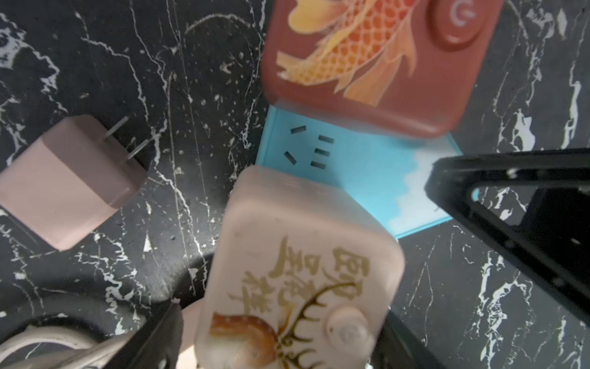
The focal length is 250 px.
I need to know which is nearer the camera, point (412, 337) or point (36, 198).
Point (412, 337).
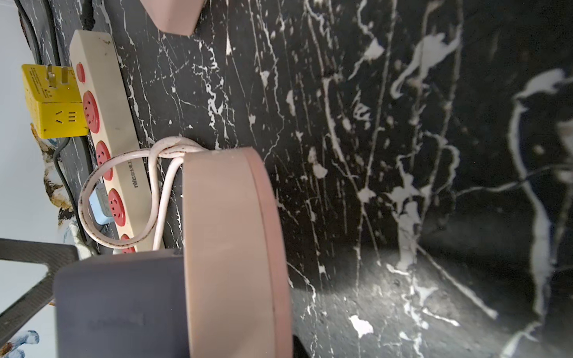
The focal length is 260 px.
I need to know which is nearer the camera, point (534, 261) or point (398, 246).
Point (534, 261).
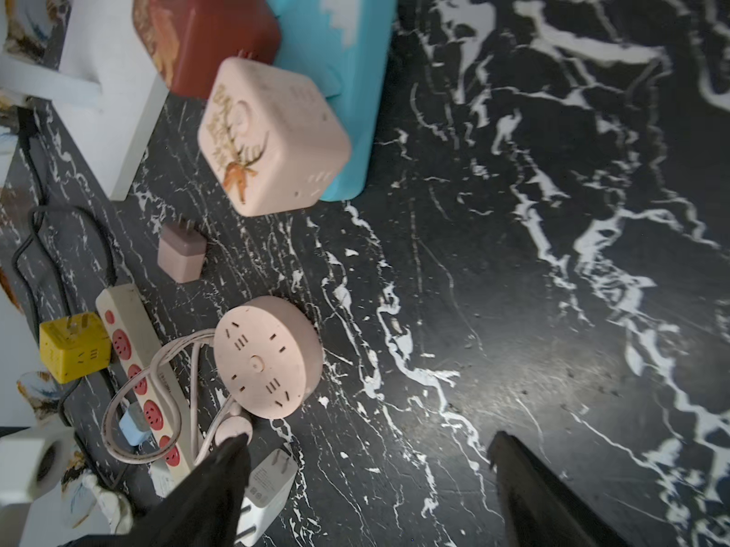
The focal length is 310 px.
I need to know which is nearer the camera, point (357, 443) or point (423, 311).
Point (423, 311).
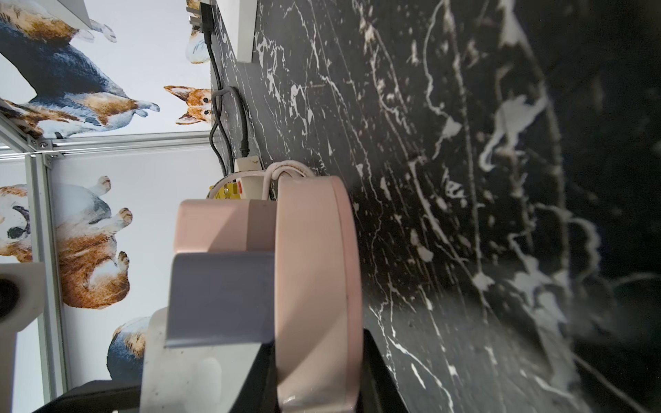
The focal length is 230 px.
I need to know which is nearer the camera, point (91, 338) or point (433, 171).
Point (433, 171).
